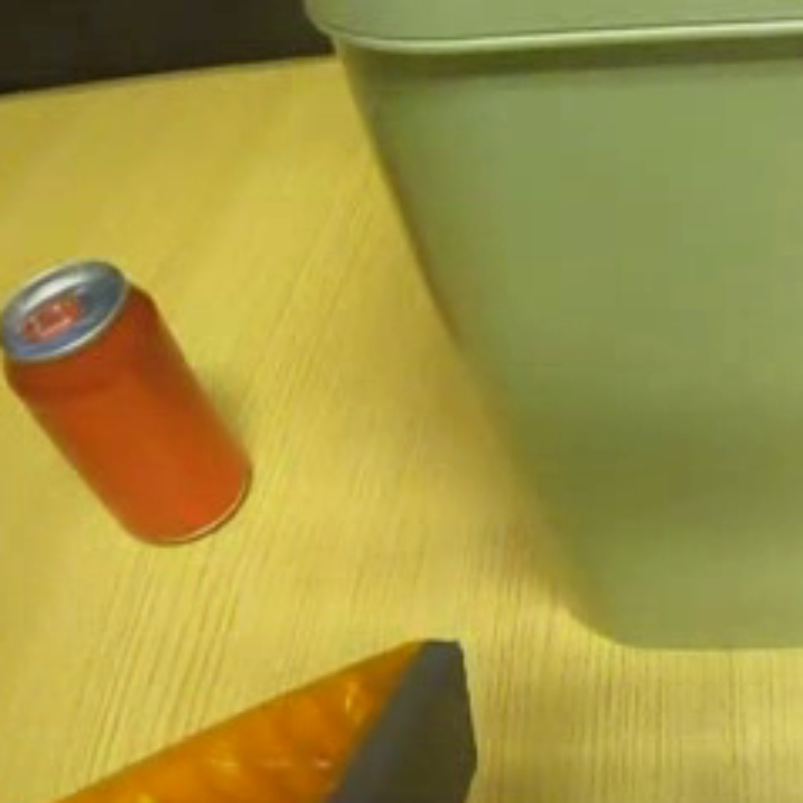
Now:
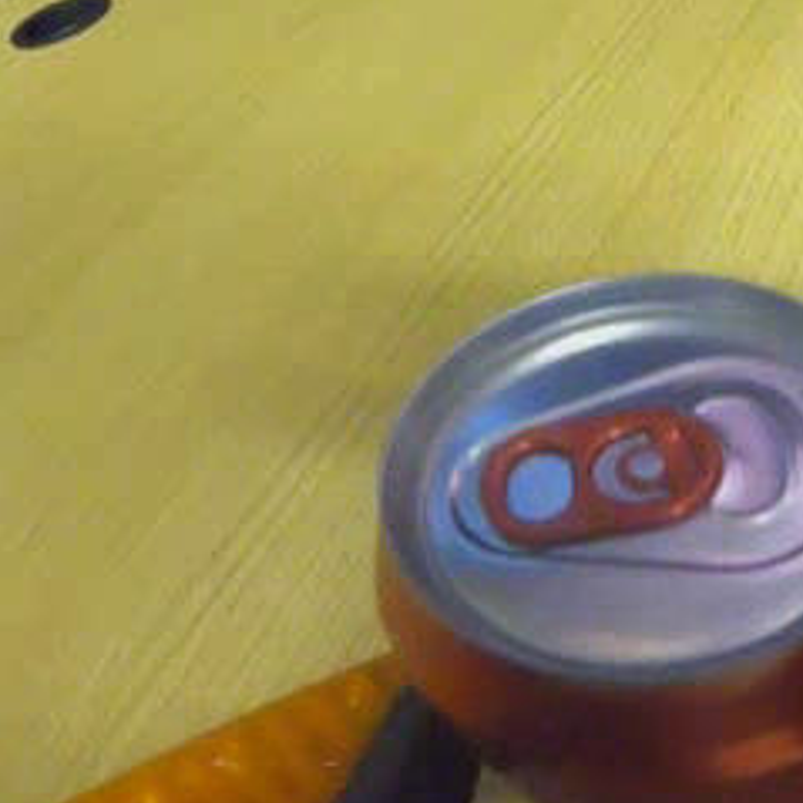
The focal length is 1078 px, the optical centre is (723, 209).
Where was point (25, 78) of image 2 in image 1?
out of view
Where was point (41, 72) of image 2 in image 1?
out of view
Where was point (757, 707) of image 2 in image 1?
[101, 359]
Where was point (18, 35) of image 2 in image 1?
out of view
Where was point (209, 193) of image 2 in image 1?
out of view
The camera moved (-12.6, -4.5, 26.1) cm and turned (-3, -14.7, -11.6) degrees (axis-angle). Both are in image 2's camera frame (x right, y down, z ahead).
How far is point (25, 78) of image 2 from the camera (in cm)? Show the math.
In image 1: out of view, so can't triangulate
Estimated depth ≈ 40.5 cm
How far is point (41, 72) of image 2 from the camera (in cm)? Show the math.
In image 1: out of view, so can't triangulate
Estimated depth ≈ 40.9 cm
